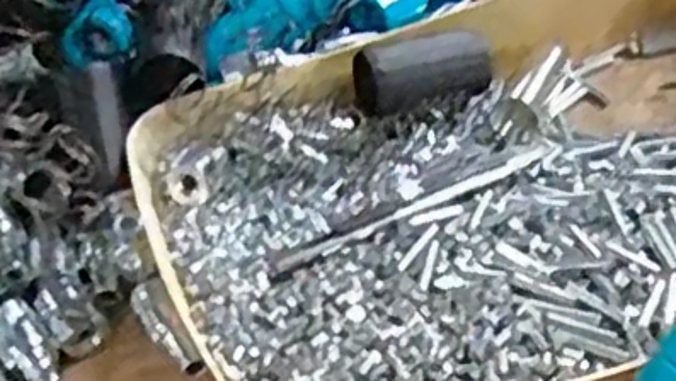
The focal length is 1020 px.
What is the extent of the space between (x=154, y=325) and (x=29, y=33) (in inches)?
5.91

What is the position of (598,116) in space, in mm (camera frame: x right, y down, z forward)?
(133, -38, 512)

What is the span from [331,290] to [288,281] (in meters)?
0.018

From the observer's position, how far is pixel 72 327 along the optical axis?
17.65 inches

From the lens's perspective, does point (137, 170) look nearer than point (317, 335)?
No

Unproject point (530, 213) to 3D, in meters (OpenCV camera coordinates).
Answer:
(0.082, 0.010, 0.426)

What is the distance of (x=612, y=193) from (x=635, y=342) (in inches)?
3.36

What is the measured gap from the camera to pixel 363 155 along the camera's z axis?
0.486 metres

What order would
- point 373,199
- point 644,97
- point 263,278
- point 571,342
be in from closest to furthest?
point 571,342 → point 263,278 → point 373,199 → point 644,97

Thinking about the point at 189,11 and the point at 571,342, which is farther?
the point at 189,11

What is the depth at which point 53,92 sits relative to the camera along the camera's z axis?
0.488m

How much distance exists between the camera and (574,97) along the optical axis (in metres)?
0.516

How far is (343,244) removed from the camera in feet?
1.402

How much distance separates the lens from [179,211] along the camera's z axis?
45.6 centimetres

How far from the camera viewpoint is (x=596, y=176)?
45.7 cm

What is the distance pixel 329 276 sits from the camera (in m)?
0.410

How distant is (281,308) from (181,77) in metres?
0.140

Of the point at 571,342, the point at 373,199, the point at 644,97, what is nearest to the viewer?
the point at 571,342

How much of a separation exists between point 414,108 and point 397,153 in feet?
0.098

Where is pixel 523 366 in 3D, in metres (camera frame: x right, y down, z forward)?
(0.067, 0.064, 0.360)

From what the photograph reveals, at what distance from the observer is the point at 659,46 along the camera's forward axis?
539mm

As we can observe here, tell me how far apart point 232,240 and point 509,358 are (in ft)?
0.451

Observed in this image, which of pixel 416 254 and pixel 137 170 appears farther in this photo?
pixel 137 170
